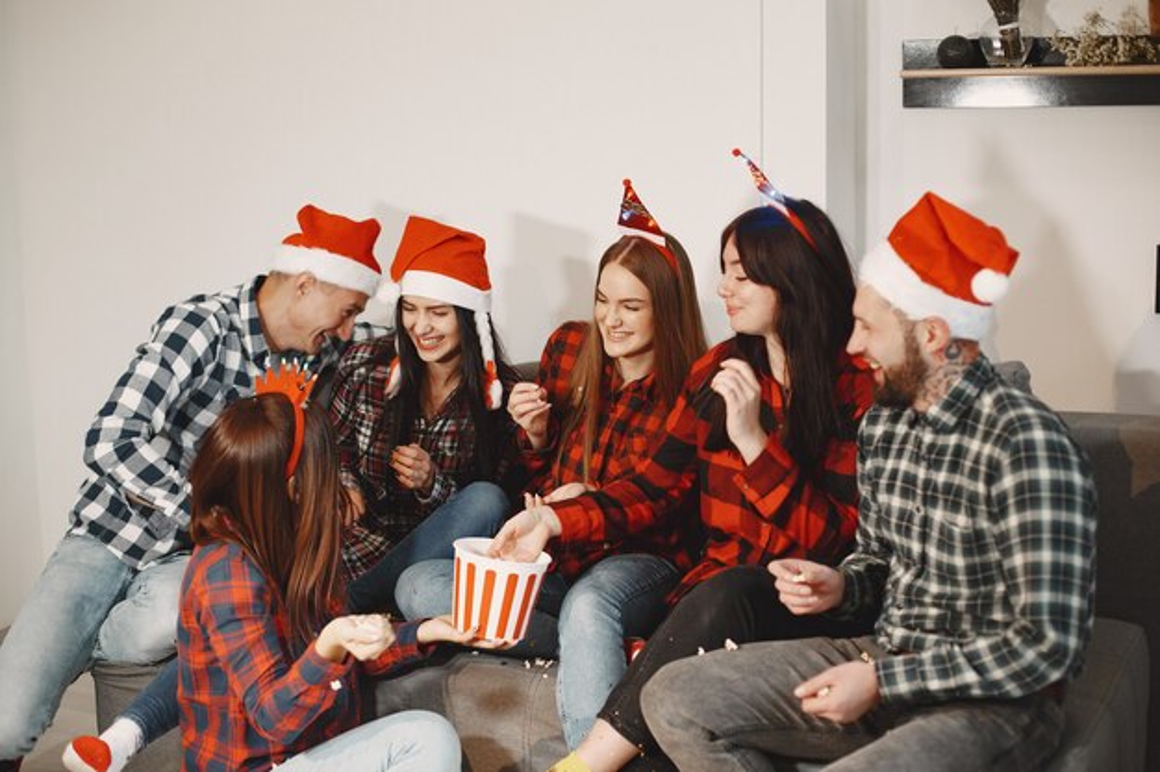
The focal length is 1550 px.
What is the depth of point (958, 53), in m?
3.16
